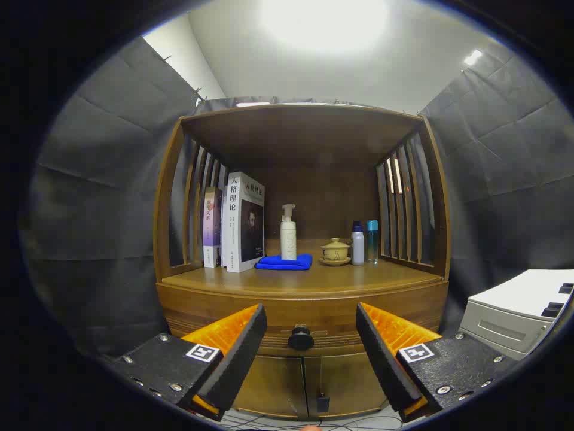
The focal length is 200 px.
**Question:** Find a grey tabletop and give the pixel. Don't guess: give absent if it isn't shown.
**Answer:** absent

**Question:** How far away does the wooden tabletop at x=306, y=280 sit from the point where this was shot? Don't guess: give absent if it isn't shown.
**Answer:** roughly 14.4 inches

